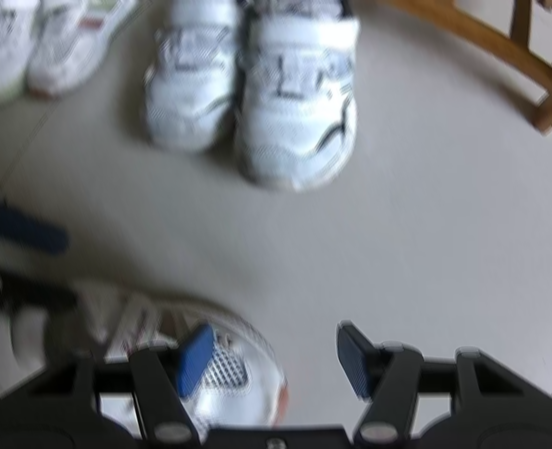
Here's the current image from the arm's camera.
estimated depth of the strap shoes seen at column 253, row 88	18.6 centimeters.
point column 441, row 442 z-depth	4.8 centimeters.
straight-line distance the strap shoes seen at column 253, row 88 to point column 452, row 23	15.4 centimeters.
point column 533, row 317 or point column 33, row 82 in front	Point column 533, row 317.
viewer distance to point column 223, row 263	21.8 centimeters.
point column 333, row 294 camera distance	20.7 centimeters.
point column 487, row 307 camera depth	19.4 centimeters.
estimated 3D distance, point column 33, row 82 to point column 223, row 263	23.2 centimeters.
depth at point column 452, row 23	19.9 centimeters.
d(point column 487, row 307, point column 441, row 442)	18.3 centimeters.
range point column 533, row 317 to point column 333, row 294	14.5 centimeters.
